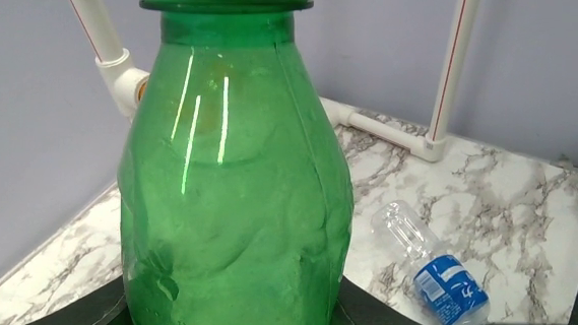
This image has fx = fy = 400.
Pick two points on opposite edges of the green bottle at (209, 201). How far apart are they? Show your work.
True size ~ 5.0 cm
Edge pixels: (121, 201), (352, 201)
Size in pixels = 352 - 121 = 231 px
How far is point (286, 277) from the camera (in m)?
0.080
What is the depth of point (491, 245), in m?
0.557
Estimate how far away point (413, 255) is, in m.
0.564
